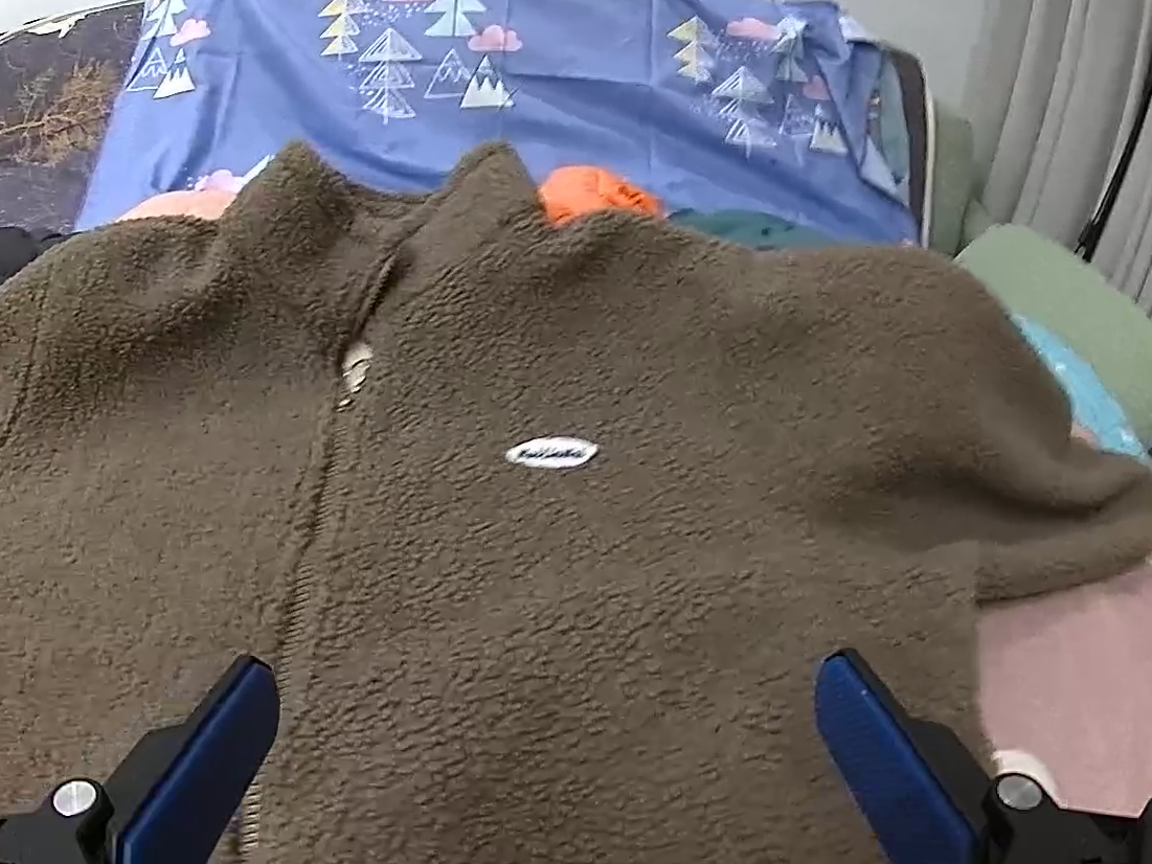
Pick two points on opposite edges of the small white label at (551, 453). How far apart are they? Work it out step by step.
True span ≈ 4.5 cm
Opposite edges: (505, 453), (596, 453)
Span in pixels = 596 − 505 = 91 px
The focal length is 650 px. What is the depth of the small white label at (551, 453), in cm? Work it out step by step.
Distance from the camera = focal length × true span / span in pixels = 650 × 4.5 / 91 = 32.1 cm
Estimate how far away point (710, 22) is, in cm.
90.3
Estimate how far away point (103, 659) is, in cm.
20.9
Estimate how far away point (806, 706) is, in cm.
20.8
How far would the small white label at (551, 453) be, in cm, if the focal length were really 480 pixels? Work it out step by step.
Distance from the camera = focal length × true span / span in pixels = 480 × 4.5 / 91 = 23.7 cm
